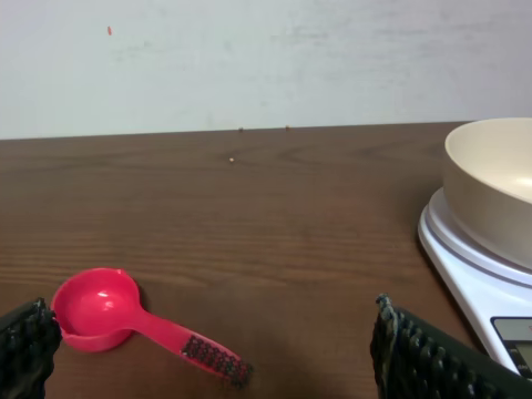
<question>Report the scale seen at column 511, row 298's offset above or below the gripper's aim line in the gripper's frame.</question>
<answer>It's 10.6 centimetres down in the gripper's frame.</answer>
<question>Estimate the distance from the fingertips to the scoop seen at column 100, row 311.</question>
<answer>It measures 22.5 centimetres.</answer>
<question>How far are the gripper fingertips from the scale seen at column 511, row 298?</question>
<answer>The gap is 27.1 centimetres.</answer>
